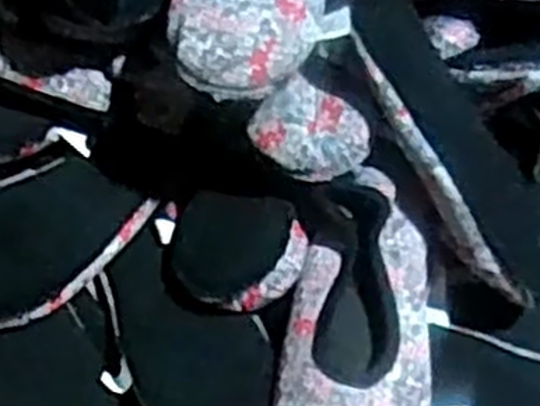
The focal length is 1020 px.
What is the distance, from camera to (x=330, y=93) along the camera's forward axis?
74.9 centimetres

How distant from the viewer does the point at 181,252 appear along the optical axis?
724 mm

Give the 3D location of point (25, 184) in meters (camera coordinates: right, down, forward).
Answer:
(-0.181, -0.014, 0.749)

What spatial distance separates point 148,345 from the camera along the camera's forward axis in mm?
708

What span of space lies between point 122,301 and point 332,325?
155 mm

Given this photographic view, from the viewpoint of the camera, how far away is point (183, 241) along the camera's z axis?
73.3 cm

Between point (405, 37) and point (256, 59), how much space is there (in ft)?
0.422

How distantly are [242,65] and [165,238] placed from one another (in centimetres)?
17.1

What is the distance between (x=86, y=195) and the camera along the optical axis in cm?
74.6

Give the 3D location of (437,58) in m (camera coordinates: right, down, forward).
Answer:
(0.119, -0.103, 0.731)

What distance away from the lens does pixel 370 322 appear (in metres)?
0.676

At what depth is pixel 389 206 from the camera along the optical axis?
69.2cm

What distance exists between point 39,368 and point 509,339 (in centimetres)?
33.3

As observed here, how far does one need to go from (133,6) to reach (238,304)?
219 mm

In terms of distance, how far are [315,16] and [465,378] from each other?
267 millimetres

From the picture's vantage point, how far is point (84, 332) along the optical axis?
714mm

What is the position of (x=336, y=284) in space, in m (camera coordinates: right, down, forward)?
(0.044, 0.055, 0.686)

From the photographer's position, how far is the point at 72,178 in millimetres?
755
